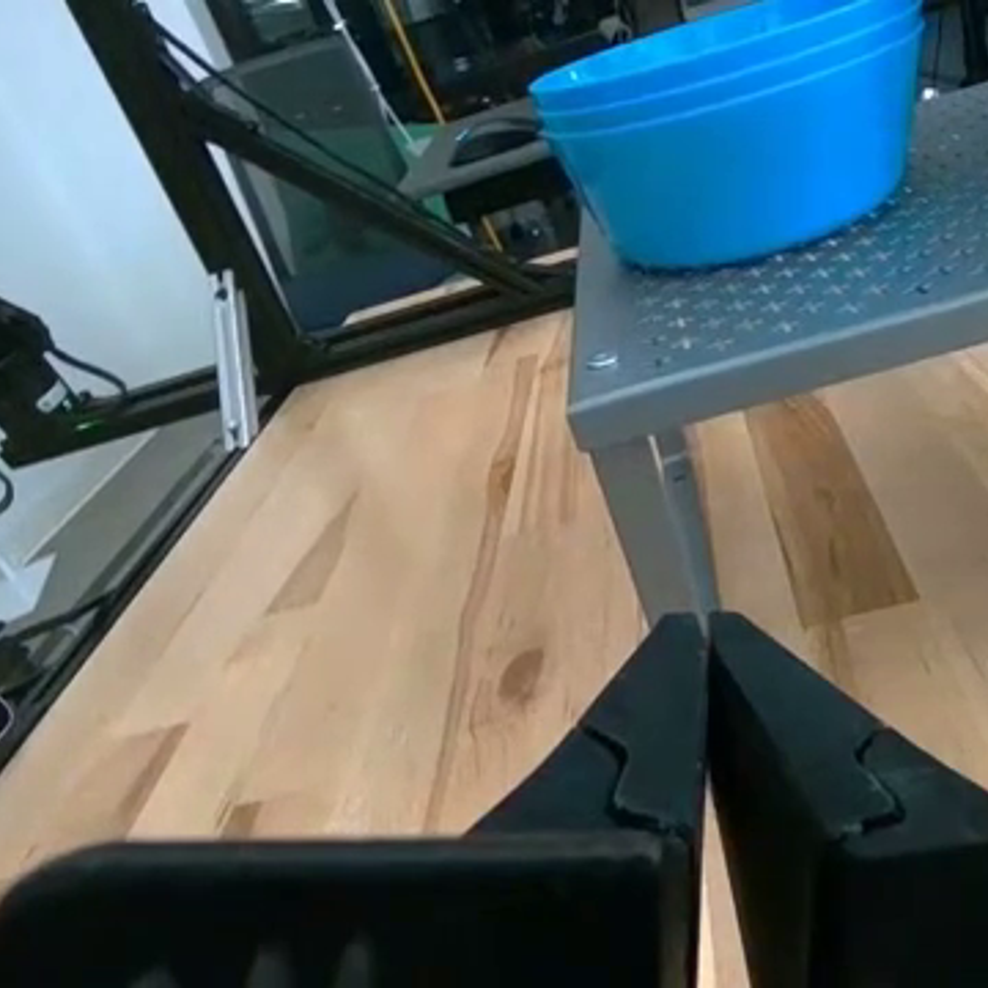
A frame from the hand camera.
**Does the blue bowl seen at 734,179 measure less than 10 cm from side to side? Return JSON.**
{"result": true}

**What is the length of the blue bowl seen at 734,179 at its widest or tallest, whichever is longer? Use centimeters. Roughly is fine. Return JSON.**
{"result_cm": 9}

**Range to the blue bowl seen at 734,179? Use centimeters. Roughly is fine. Return JSON.**
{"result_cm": 24}

